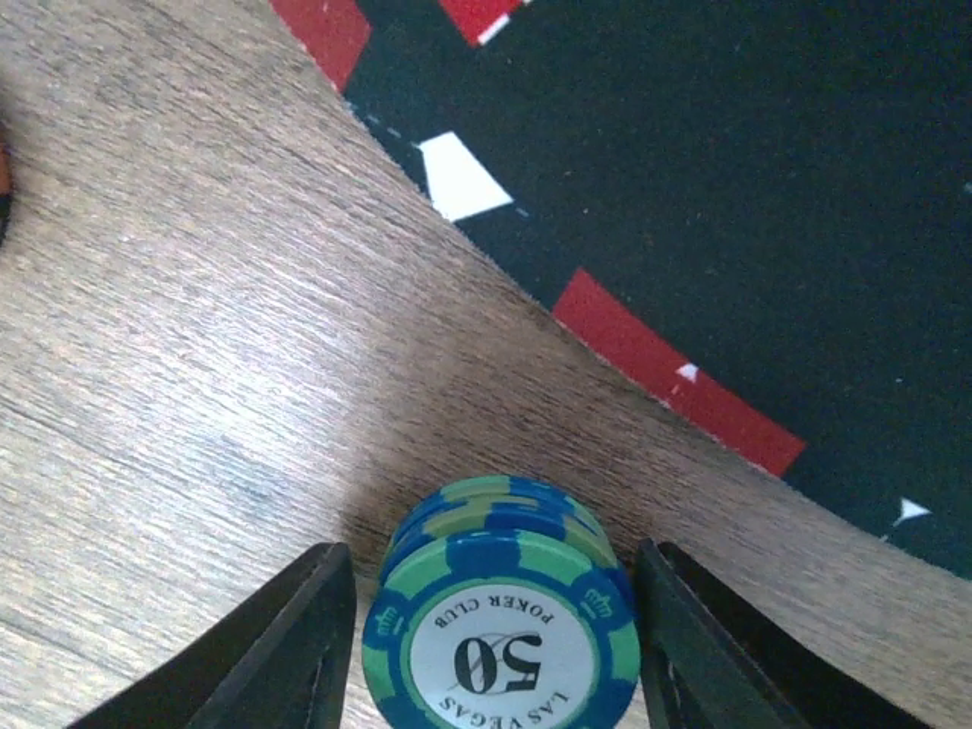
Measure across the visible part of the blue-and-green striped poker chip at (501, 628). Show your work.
True size ≈ 3.8 cm
Opposite edges: (363, 628), (635, 628)
Size in the image = 635 - 363 = 272 px
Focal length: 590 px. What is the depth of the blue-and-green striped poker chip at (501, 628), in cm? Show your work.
Distance from the camera = focal length × true size / size in the image = 590 × 3.8 / 272 = 8.2 cm
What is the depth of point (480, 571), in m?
0.080
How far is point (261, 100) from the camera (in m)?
0.085
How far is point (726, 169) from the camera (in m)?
0.082
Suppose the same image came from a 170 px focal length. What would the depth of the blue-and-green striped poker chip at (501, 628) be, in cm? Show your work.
Distance from the camera = focal length × true size / size in the image = 170 × 3.8 / 272 = 2.4 cm
